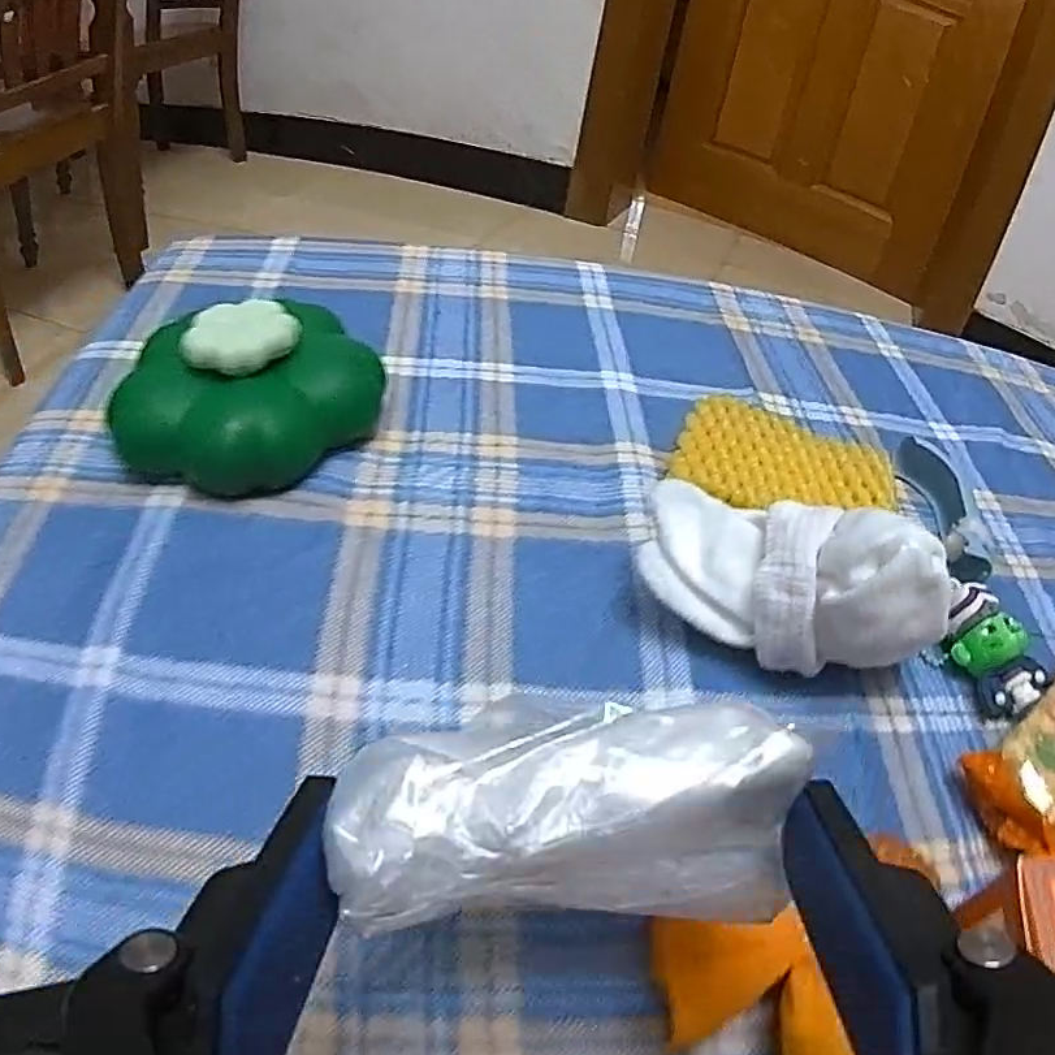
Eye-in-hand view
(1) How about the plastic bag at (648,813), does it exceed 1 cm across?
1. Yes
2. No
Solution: 1
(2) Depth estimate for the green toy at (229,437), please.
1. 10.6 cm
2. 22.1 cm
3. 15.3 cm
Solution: 2
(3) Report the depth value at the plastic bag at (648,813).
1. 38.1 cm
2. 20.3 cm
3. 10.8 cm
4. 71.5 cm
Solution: 3
